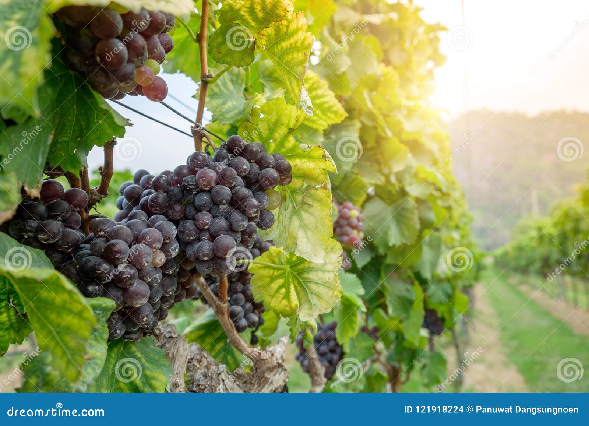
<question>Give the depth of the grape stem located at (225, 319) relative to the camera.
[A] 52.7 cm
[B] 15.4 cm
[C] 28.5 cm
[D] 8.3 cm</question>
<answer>A</answer>
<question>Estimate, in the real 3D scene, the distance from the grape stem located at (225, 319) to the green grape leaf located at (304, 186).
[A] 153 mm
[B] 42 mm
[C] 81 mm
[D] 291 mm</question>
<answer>A</answer>
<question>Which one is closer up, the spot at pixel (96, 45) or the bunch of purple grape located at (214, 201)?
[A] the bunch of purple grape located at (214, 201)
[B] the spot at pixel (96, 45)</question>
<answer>B</answer>
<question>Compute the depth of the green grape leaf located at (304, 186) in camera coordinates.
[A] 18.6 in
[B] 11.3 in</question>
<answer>A</answer>
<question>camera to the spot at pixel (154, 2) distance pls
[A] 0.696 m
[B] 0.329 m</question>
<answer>B</answer>
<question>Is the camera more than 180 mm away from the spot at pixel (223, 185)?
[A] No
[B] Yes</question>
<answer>B</answer>
